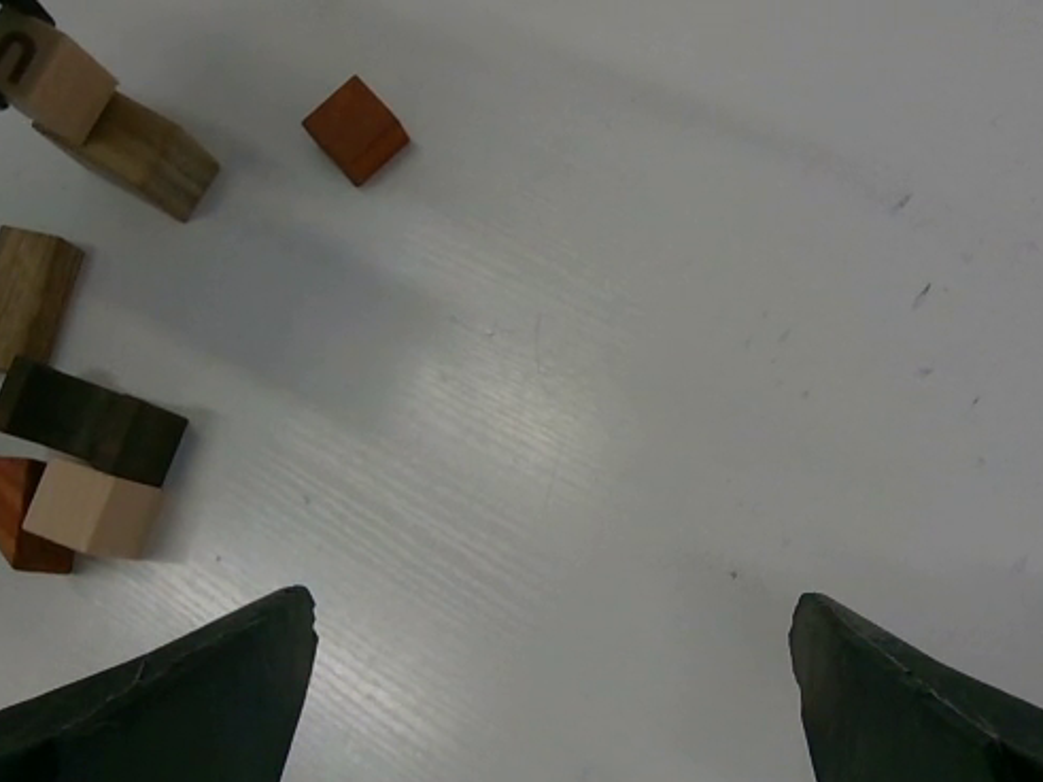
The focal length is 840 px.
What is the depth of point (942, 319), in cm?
29.9
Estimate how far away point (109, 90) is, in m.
0.314
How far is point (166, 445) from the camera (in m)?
0.326
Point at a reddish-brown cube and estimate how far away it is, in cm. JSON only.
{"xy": [353, 126], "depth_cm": 32.6}
